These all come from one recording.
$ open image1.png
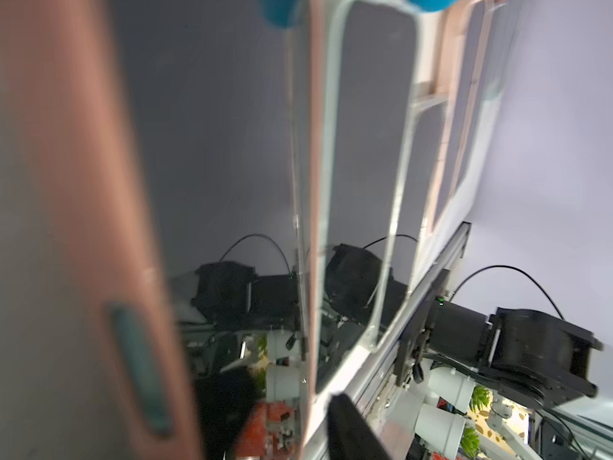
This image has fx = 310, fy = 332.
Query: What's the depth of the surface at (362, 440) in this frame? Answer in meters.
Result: 0.076
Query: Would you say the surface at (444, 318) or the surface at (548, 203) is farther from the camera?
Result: surface at (548, 203)
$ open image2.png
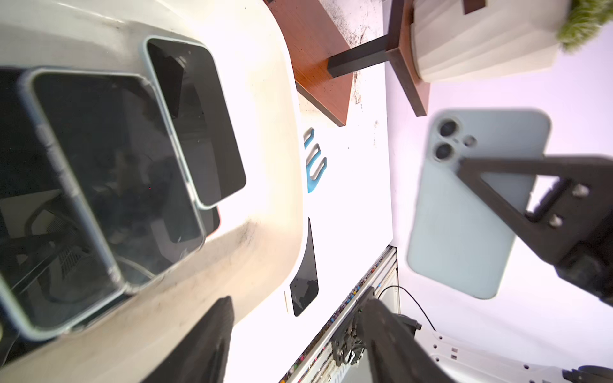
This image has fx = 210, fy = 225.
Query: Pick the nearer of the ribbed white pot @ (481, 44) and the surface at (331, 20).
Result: ribbed white pot @ (481, 44)
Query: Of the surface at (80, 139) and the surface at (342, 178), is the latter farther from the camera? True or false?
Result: true
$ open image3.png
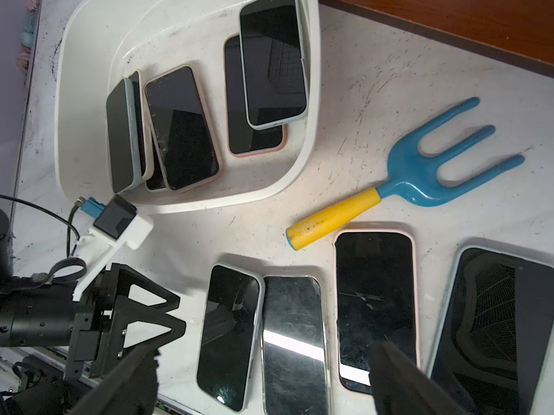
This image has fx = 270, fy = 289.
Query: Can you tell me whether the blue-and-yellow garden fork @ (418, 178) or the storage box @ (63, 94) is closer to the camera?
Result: blue-and-yellow garden fork
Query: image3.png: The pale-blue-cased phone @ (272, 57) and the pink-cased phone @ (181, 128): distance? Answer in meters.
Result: 0.145
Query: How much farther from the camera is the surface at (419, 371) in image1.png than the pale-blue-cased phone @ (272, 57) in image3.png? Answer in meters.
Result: 0.097
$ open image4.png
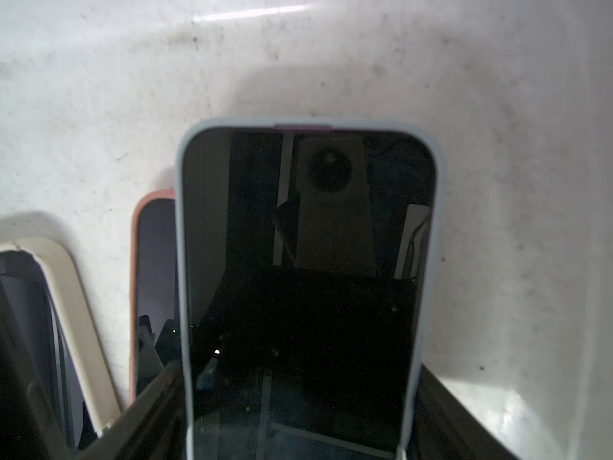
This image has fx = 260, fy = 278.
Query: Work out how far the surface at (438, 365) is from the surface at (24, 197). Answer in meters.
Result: 0.178
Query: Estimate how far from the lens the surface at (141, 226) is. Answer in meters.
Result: 0.091
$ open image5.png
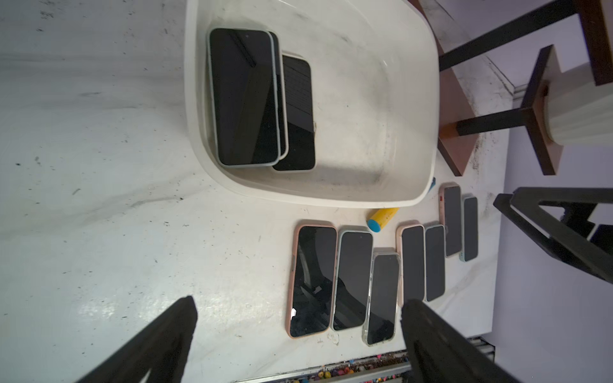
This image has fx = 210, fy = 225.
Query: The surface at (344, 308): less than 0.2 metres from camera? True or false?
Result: false
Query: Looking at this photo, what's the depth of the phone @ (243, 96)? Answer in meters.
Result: 0.252
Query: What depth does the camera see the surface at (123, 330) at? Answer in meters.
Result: 0.223
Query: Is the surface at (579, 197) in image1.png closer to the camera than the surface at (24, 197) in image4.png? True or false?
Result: false
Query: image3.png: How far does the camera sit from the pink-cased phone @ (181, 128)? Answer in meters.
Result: 0.357
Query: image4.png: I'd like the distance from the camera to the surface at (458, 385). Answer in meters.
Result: 0.099
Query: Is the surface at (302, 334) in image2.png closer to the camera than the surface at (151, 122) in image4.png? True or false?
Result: false
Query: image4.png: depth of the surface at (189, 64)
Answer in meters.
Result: 0.083
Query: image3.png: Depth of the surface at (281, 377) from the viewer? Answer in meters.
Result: 0.301
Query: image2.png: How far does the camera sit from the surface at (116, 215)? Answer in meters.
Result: 0.160
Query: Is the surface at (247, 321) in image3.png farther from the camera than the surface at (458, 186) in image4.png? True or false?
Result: true
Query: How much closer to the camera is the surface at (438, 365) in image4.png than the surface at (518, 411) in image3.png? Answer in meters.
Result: 0.136
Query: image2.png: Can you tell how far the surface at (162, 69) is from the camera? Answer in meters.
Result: 0.193
